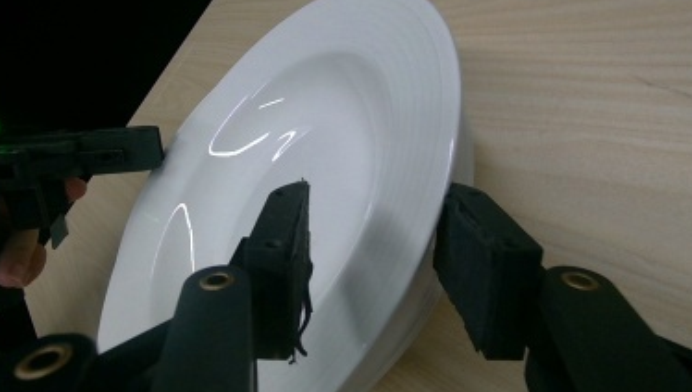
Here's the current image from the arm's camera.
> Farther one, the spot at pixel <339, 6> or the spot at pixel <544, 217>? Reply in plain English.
For the spot at pixel <339, 6> versus the spot at pixel <544, 217>, the deeper object is the spot at pixel <339, 6>.
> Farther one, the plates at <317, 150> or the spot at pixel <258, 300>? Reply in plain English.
For the plates at <317, 150> versus the spot at pixel <258, 300>, the deeper object is the plates at <317, 150>.
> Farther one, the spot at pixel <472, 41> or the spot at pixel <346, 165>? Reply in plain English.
For the spot at pixel <472, 41> versus the spot at pixel <346, 165>, the deeper object is the spot at pixel <472, 41>.
